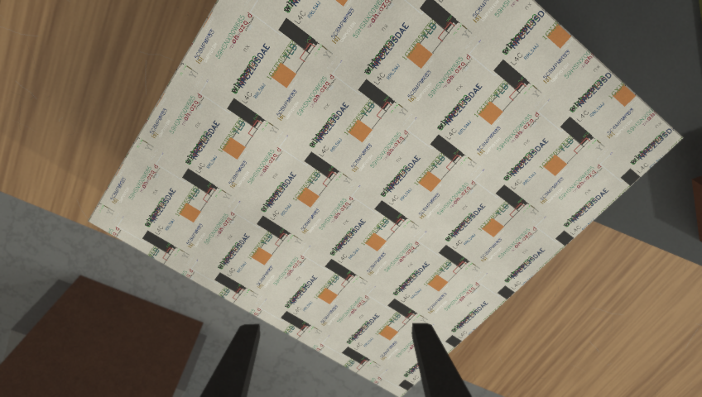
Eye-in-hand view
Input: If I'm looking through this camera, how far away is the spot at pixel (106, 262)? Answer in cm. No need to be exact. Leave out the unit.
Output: 143
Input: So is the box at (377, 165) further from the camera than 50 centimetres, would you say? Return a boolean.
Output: false
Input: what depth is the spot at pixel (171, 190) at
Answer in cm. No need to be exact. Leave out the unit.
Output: 28
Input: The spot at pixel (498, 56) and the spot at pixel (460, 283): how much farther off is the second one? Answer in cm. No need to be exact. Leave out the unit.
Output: 6
